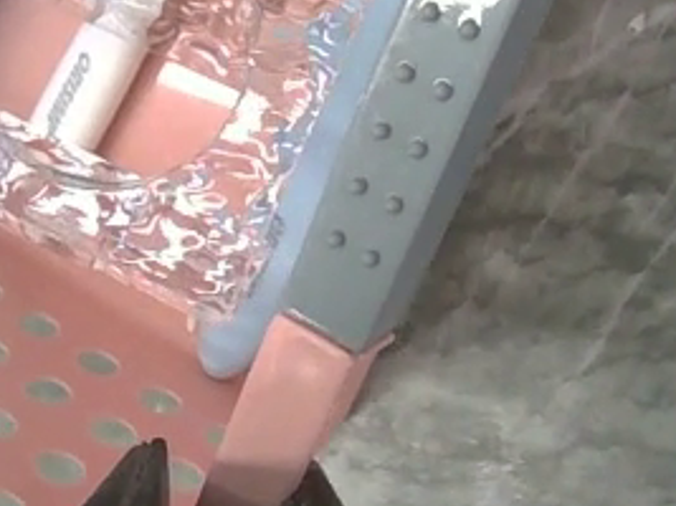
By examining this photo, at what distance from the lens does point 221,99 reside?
204 millimetres

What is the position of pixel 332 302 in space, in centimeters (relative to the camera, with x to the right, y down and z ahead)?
(-0.1, 0.5, 11.6)

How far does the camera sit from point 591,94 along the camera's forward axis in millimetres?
190

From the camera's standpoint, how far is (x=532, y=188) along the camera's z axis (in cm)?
19.6

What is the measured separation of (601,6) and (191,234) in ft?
0.254

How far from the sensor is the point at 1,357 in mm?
182

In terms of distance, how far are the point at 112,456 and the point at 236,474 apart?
5.3 cm

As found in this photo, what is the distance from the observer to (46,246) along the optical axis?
7.52 inches

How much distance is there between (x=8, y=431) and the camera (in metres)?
0.169

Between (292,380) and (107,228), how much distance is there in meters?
0.075

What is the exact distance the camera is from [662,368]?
193 mm

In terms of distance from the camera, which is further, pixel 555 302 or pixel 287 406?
pixel 555 302

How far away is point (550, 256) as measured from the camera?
19.7 centimetres

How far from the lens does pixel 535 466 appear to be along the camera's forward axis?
0.205m

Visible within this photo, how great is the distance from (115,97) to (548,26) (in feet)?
0.259

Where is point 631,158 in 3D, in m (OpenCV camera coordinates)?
(0.049, -0.016, 0.189)

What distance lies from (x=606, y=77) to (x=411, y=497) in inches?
3.41

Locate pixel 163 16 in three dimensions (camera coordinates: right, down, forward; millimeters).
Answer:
(-32, -42, 199)

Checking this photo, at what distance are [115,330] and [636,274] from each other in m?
0.092

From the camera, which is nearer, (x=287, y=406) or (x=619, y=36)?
(x=287, y=406)
